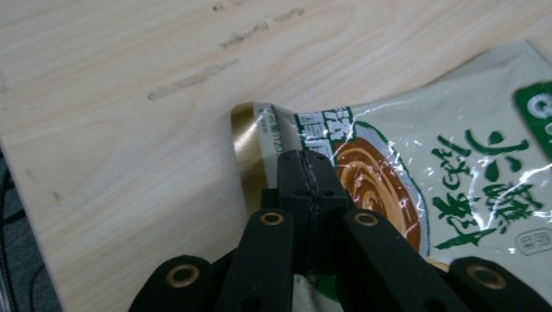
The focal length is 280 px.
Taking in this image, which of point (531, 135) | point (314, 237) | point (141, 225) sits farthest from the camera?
point (531, 135)

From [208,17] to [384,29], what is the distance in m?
0.098

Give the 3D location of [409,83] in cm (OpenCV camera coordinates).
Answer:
(7.0, -3.8, 14.7)

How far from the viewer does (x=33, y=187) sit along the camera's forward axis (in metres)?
0.122

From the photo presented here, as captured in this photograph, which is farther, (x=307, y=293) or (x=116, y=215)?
(x=116, y=215)

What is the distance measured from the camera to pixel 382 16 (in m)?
0.162

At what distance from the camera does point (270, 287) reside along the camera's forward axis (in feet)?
0.168

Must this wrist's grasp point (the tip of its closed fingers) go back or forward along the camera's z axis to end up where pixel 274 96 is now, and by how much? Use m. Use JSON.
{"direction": "forward", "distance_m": 0.027}

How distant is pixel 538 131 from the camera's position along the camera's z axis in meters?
0.142

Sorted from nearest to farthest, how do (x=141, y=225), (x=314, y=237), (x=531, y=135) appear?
(x=314, y=237), (x=141, y=225), (x=531, y=135)

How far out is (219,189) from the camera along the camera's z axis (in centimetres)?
12.5

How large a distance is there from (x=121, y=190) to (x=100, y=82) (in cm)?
5.7

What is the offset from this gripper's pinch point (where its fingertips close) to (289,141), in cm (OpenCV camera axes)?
(-0.4, -1.4, 0.5)

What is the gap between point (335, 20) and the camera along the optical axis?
0.521ft

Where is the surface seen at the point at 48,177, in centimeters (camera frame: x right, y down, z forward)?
(-10.0, 0.9, 12.3)

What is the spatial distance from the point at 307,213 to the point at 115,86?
0.386 ft

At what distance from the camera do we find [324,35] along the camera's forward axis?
0.155m

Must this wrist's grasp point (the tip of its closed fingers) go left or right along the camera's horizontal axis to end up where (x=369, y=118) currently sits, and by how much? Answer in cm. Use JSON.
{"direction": "right", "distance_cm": 3.5}

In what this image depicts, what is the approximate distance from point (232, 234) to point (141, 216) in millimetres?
40

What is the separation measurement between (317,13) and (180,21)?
2.99 inches

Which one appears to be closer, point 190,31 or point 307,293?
point 307,293

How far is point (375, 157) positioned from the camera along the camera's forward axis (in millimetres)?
134

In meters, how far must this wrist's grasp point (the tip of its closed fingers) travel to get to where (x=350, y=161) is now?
0.032

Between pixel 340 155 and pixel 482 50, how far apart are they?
0.107 metres

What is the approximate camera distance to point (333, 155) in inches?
5.25

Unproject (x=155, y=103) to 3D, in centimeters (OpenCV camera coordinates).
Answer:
(-5.8, -2.6, 13.6)
